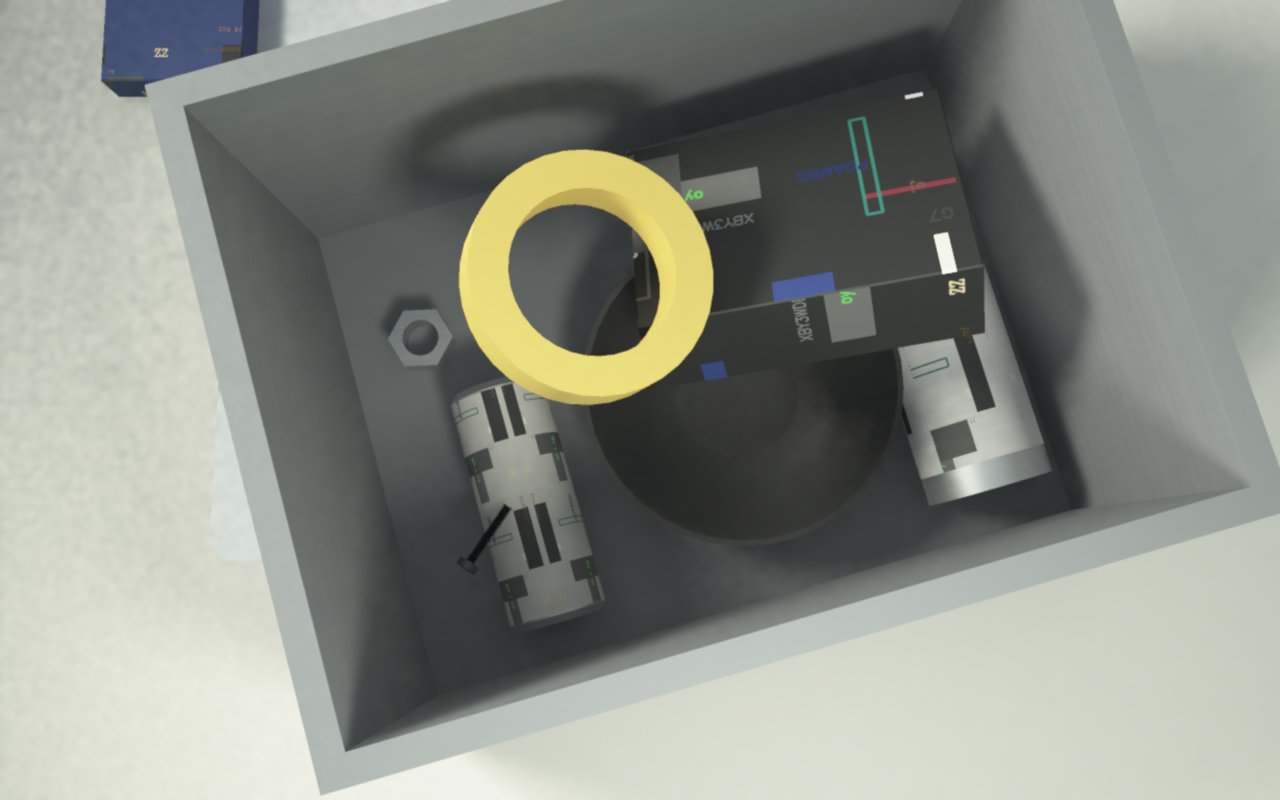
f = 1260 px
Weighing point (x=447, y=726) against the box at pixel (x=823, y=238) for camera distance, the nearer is point (x=447, y=726).
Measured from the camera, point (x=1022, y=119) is 24.7 inches away.
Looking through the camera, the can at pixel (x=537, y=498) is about 26.4 inches away.
